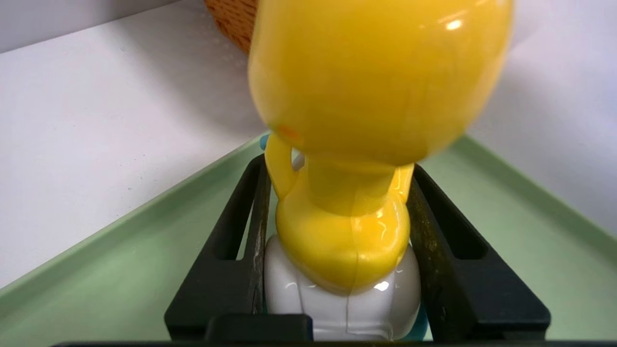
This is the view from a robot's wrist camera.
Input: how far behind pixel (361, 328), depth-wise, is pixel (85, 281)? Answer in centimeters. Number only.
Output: 3.6
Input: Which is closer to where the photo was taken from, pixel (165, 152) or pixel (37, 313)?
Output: pixel (37, 313)
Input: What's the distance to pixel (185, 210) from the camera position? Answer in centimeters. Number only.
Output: 15.0
